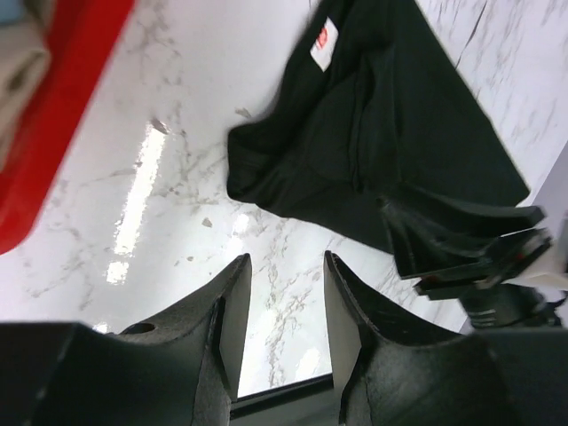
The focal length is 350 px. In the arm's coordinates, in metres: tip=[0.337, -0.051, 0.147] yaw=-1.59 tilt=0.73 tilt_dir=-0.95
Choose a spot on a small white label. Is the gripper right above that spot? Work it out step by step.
Small white label: pixel (322, 49)
Where the gripper would land: (175, 170)
Offset right in the image: about 0.131 m
Offset up in the image: about 0.077 m
Image right, in the arm's axes = (cos(yaw), sin(yaw)) = (cos(-1.59), sin(-1.59)) = (-0.019, -1.000)
Image up, in the arm's axes = (-sin(yaw), cos(yaw)) = (1.000, -0.019)
Move = offset right * image right + offset up * image up = 0.131 * (-0.019, -1.000) + 0.077 * (1.000, -0.019) = (0.075, -0.132) m
New position = tip + move = (0.337, -0.051) + (0.075, -0.132) = (0.412, -0.183) m
Length of the move = sqrt(0.075^2 + (-0.132)^2) = 0.152 m
Lined up (within 0.02 m)? 0.152 >= 0.02, so no
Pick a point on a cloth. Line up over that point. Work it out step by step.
Cloth: pixel (364, 126)
Where the gripper would land: (175, 170)
Offset right in the image: about 0.187 m
Offset up in the image: about 0.007 m
Image right, in the arm's axes = (cos(yaw), sin(yaw)) = (cos(-1.59), sin(-1.59)) = (-0.019, -1.000)
Image up, in the arm's axes = (-sin(yaw), cos(yaw)) = (1.000, -0.019)
Move = offset right * image right + offset up * image up = 0.187 * (-0.019, -1.000) + 0.007 * (1.000, -0.019) = (0.003, -0.187) m
New position = tip + move = (0.337, -0.051) + (0.003, -0.187) = (0.340, -0.238) m
Length of the move = sqrt(0.003^2 + (-0.187)^2) = 0.187 m
Lined up already (within 0.02 m)? 0.187 >= 0.02, so no
